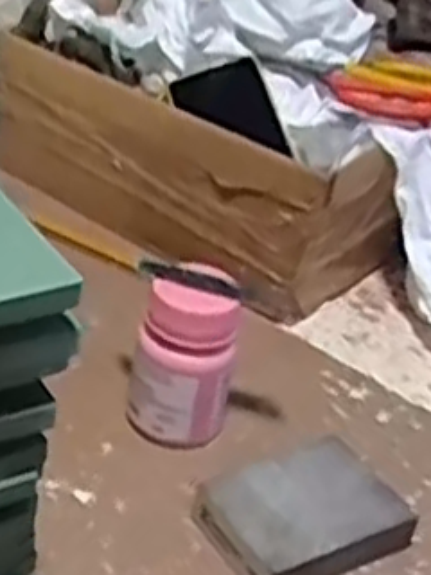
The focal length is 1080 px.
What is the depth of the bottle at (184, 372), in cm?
63.2
